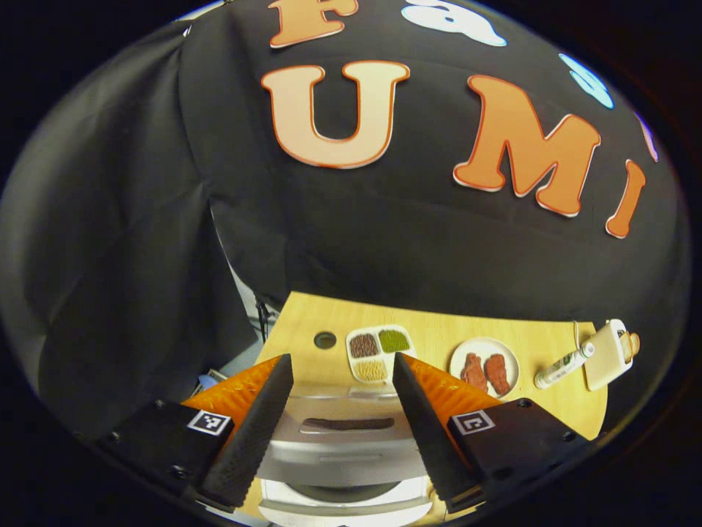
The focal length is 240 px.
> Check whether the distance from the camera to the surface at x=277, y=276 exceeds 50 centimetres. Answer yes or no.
Yes.
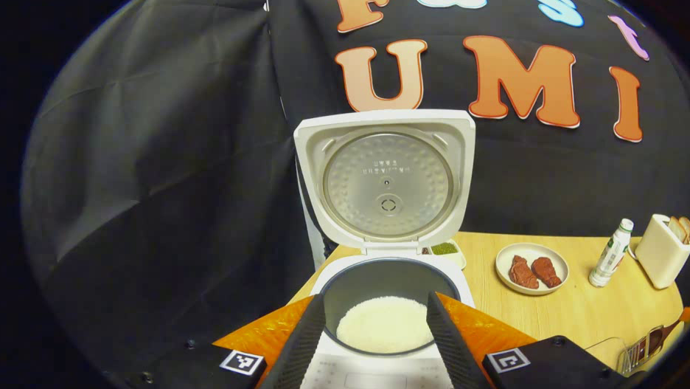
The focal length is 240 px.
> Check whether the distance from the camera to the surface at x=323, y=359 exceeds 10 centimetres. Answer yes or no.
Yes.
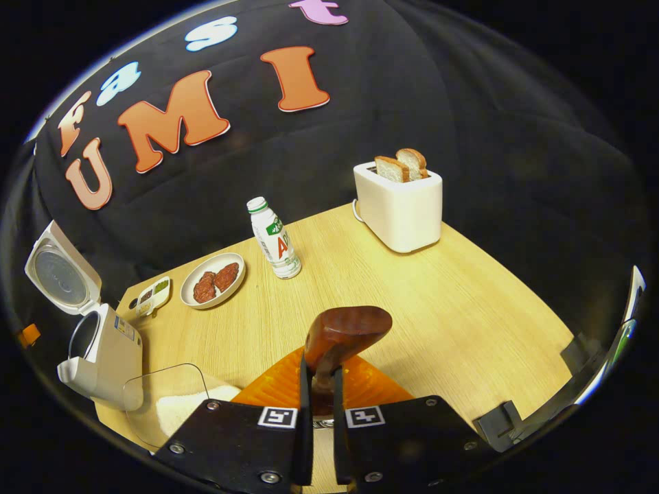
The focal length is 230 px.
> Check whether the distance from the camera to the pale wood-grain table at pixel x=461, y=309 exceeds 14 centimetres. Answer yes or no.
Yes.
